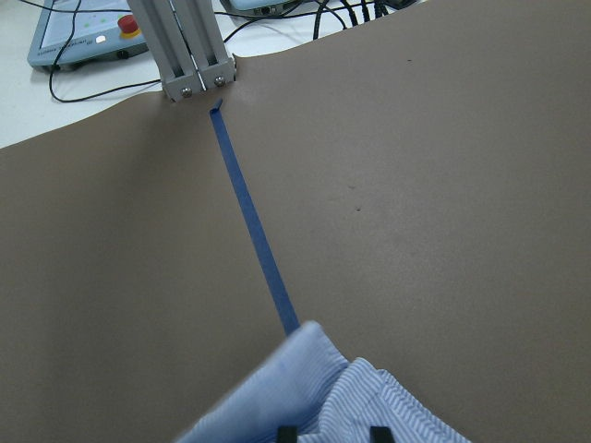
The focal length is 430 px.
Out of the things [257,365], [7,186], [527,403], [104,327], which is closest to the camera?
[527,403]

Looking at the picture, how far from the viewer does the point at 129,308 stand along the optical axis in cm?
28.7

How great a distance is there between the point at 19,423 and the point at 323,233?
0.221 meters

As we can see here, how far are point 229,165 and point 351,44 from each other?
0.182 m

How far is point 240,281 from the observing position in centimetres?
28.6

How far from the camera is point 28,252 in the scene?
1.081 ft

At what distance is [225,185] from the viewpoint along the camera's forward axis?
0.338 m

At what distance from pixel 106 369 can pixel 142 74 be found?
1.630ft

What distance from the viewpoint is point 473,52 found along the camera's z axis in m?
0.387

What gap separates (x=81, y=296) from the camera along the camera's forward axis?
0.979 feet

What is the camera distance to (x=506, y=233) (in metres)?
0.277

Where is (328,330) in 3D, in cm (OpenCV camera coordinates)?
(1.9, 6.7, 25.7)

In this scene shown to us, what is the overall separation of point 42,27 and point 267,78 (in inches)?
20.80

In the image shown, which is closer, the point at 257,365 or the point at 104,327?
the point at 257,365

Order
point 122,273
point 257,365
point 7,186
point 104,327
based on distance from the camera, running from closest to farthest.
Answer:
point 257,365 < point 104,327 < point 122,273 < point 7,186

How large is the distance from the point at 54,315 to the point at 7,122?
1.521 ft

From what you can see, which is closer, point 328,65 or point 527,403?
point 527,403

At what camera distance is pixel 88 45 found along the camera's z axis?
0.643m

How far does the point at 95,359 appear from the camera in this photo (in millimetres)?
270

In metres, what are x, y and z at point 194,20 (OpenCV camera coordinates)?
(-0.085, -0.165, 0.353)

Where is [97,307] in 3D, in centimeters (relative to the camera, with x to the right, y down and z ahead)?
(-13.6, 6.0, 29.2)

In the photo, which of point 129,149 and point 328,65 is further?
point 328,65

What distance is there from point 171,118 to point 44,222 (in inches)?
5.49
